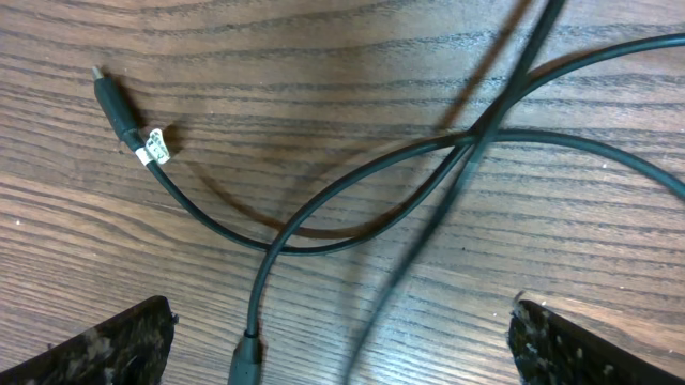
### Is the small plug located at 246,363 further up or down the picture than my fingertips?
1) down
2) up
1) down

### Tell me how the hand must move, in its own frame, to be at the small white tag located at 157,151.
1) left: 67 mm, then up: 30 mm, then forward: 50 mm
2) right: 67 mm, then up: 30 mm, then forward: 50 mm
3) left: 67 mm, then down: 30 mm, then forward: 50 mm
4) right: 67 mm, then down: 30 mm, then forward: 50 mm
1) left: 67 mm, then up: 30 mm, then forward: 50 mm

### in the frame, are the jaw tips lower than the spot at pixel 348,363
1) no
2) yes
1) no

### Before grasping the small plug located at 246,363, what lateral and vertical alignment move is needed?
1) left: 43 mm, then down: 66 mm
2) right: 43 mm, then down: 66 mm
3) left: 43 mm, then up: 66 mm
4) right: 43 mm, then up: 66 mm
1) left: 43 mm, then down: 66 mm

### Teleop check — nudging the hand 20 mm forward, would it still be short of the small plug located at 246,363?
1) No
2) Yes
2) Yes

